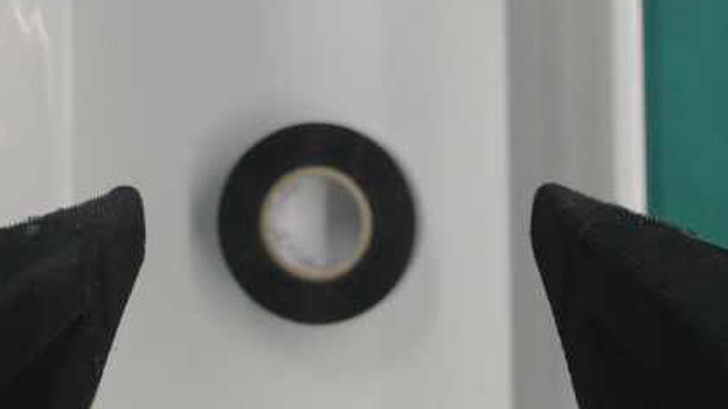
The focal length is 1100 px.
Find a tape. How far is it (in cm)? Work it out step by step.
Location: (318, 220)
Edge pixels: (317, 123), (317, 323)
Apparent size = 323 - 123 = 200 px
True size: about 6.5 cm
Distance from the camera = focal length * true size / apparent size = 1100 * 6.5 / 200 = 35.8 cm
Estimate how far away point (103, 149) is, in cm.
39.1
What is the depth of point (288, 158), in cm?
36.3
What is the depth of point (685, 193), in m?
0.35
